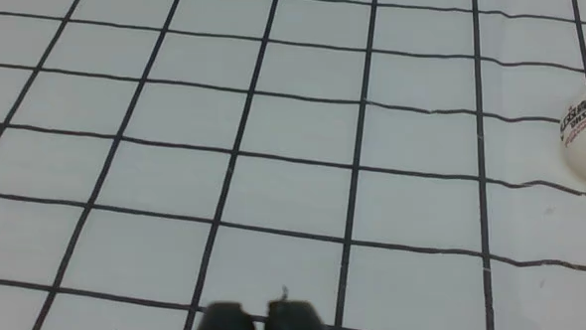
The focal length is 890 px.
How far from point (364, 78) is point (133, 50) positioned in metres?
0.103

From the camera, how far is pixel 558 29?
0.420m

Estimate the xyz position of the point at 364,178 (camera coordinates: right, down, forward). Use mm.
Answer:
(27, 5, 341)

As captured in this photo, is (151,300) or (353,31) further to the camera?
(353,31)

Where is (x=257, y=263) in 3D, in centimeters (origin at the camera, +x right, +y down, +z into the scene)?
(-1.2, 3.4, 30.7)

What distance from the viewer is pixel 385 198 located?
33.3cm

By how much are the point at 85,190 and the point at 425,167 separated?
129mm

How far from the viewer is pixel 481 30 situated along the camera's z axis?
0.418m

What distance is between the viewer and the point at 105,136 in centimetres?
35.2

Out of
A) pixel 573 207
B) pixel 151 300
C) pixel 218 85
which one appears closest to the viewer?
pixel 151 300

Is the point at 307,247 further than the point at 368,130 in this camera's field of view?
No

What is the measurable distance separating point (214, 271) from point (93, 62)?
0.132m

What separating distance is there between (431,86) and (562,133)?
0.064 metres

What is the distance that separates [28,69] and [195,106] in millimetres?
78

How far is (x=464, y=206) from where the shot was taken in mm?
332

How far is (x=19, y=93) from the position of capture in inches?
14.55

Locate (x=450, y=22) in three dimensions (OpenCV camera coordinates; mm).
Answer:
(73, -67, 421)

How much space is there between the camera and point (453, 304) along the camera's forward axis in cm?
29.8

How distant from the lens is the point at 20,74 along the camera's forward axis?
38.0 centimetres

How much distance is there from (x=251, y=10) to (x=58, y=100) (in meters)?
0.107

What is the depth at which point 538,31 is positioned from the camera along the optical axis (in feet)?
1.372

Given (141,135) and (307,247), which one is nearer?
(307,247)

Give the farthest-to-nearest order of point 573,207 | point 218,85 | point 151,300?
1. point 218,85
2. point 573,207
3. point 151,300
